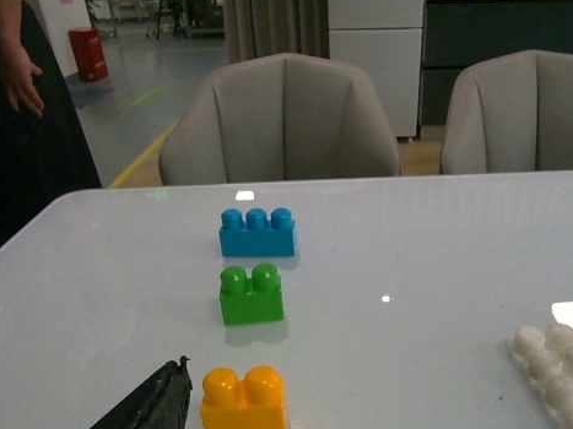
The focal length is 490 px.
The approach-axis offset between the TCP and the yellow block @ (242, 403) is 7.2 in.
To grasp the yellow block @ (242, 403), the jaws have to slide left.
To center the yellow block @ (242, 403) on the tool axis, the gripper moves 2.9 in to the left and 8.5 in down.
